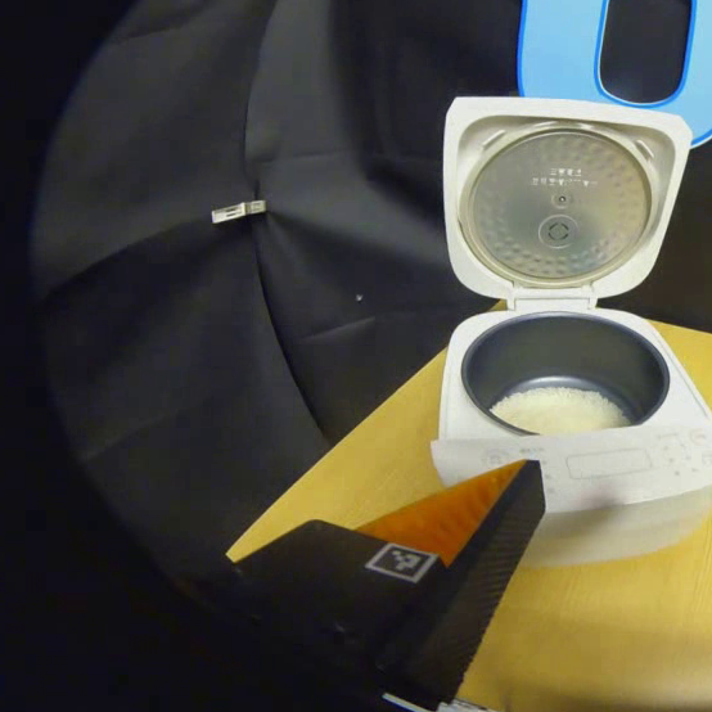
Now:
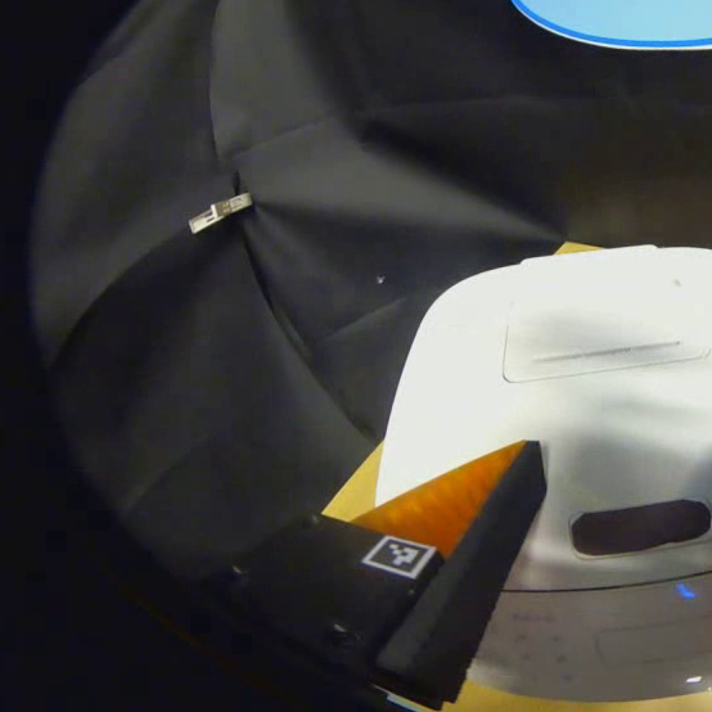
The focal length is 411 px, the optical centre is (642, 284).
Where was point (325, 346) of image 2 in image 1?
[301, 346]
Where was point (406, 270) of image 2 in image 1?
[382, 294]
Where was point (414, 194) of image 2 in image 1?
[402, 230]
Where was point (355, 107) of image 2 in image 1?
[370, 149]
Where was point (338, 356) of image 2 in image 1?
[309, 357]
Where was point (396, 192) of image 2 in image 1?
[388, 225]
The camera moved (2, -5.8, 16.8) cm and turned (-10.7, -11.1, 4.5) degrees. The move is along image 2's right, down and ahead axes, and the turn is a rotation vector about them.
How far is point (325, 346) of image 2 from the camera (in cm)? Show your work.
Match in image 1: (301, 346)
Lens distortion: too large to triangulate
Depth by eye ≈ 53.5 cm
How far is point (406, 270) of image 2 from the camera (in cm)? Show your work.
Match in image 1: (382, 294)
Lens distortion: too large to triangulate
Depth by eye ≈ 59.8 cm
